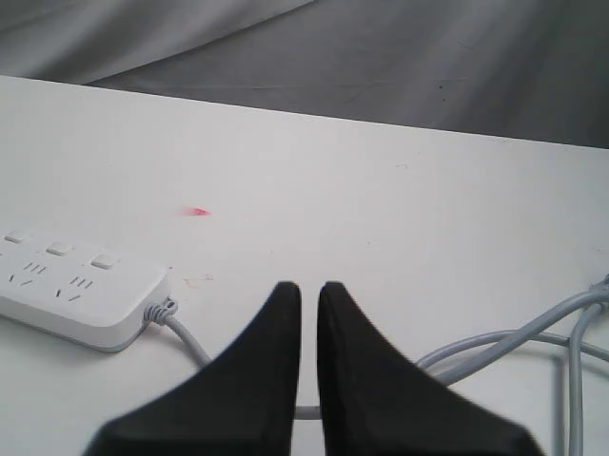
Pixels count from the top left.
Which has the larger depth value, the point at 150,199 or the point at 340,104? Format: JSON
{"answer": "point at 340,104"}
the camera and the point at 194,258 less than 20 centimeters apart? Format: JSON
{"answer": false}
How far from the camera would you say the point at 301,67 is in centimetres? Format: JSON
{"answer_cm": 114.7}
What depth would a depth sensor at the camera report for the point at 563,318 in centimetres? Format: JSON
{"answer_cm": 37.1}
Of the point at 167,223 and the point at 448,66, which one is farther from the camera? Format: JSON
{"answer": "point at 448,66"}
